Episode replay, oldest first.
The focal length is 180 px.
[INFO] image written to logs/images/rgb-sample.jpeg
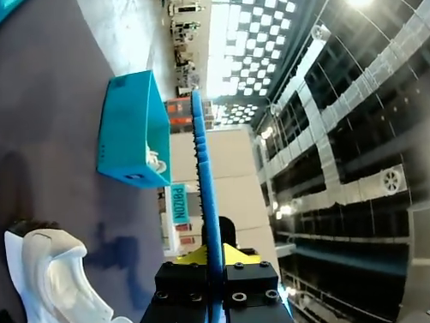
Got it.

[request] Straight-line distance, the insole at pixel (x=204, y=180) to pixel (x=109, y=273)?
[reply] About 44.6 centimeters.
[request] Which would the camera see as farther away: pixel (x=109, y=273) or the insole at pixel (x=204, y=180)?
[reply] Pixel (x=109, y=273).
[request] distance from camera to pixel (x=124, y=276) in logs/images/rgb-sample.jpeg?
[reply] About 41.0 centimeters.
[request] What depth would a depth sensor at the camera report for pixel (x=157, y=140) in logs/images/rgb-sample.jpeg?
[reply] About 79.5 centimeters.
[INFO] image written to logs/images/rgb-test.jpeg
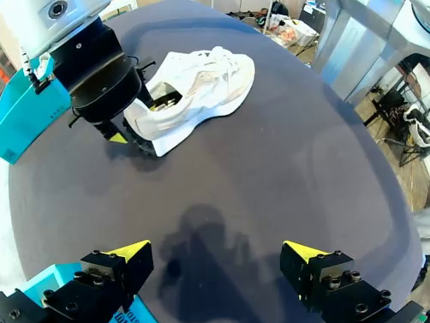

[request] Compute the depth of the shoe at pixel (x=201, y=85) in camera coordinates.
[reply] About 26.7 centimeters.
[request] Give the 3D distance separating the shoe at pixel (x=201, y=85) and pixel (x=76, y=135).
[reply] About 31.2 centimeters.
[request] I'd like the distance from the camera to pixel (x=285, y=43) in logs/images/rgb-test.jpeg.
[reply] About 177.8 centimeters.
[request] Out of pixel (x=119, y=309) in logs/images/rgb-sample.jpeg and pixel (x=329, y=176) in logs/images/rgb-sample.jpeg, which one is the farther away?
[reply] Pixel (x=329, y=176) in logs/images/rgb-sample.jpeg.
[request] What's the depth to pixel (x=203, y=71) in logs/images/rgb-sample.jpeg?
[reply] About 714.9 centimeters.
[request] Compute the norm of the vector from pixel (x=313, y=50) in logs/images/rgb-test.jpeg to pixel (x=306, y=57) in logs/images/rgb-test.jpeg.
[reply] About 30.5 centimeters.
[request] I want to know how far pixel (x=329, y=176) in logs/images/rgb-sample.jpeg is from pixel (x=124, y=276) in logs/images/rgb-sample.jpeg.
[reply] About 646.2 centimeters.
